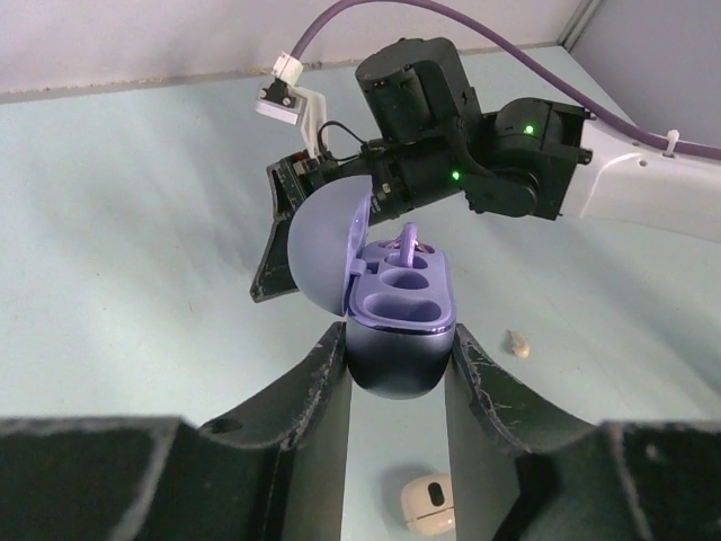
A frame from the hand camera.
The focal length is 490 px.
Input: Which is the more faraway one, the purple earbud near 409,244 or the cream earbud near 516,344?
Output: The cream earbud.
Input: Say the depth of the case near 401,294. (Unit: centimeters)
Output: ~12.1 cm.
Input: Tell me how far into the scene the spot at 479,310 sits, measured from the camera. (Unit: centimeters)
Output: ~53.7 cm.
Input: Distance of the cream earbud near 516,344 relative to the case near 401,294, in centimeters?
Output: ~43.6 cm.
